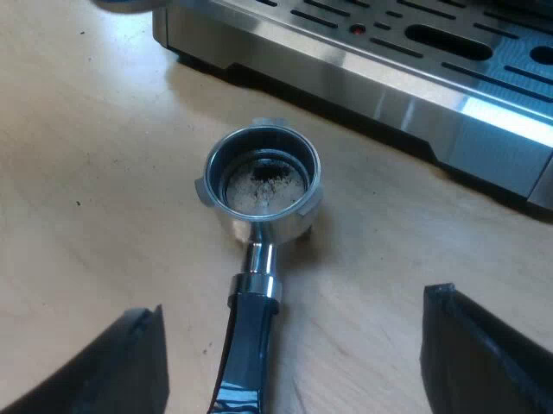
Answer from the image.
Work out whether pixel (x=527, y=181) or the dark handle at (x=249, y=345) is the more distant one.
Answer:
pixel (x=527, y=181)
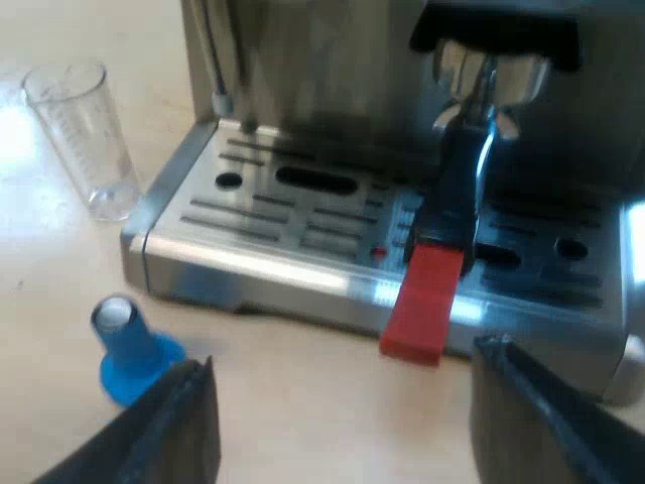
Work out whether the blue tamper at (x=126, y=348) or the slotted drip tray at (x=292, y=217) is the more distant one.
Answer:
slotted drip tray
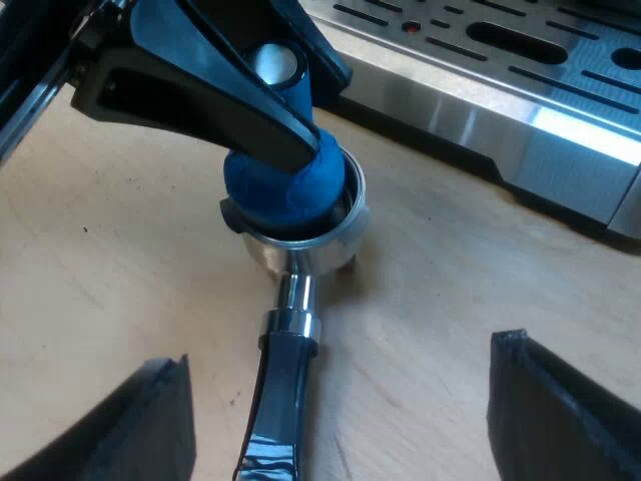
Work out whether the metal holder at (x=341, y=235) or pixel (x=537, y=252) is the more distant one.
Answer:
pixel (x=537, y=252)
